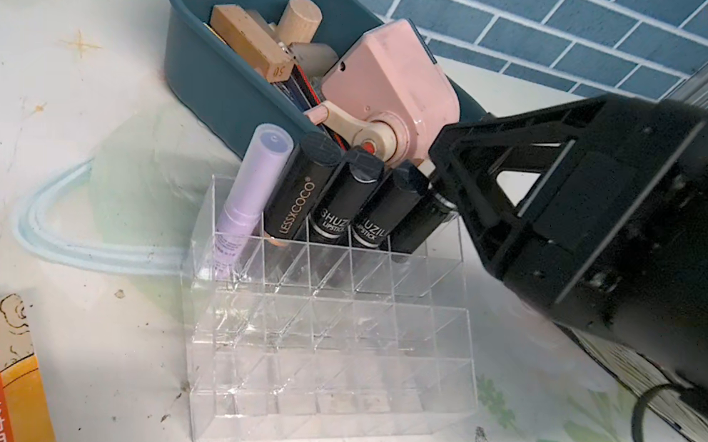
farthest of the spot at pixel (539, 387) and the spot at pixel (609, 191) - The spot at pixel (539, 387).
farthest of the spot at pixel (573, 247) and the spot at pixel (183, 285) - The spot at pixel (183, 285).
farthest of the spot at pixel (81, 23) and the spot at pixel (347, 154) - The spot at pixel (81, 23).
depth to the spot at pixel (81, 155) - 10.6 inches.
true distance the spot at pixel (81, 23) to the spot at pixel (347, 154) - 9.6 inches.
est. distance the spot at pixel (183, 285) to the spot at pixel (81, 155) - 4.0 inches.
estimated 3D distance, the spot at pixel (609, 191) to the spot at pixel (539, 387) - 9.4 inches.
